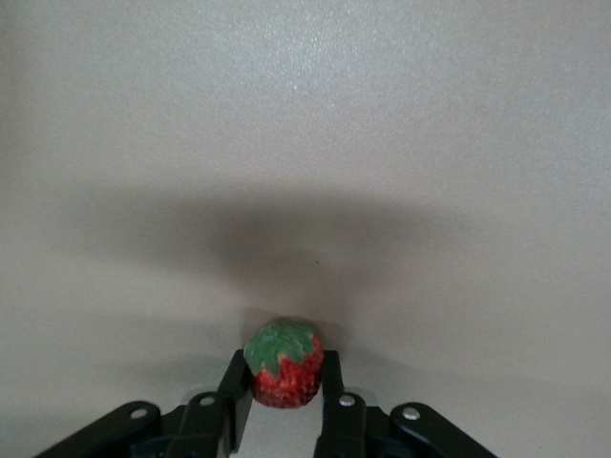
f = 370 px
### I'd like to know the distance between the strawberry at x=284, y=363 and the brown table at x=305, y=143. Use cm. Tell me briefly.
Close to 8.2 cm.

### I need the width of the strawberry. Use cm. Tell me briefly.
About 2.9 cm, judging by the image.

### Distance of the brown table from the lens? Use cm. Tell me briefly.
It's 13.7 cm away.

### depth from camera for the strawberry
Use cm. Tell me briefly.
Roughly 13.7 cm.

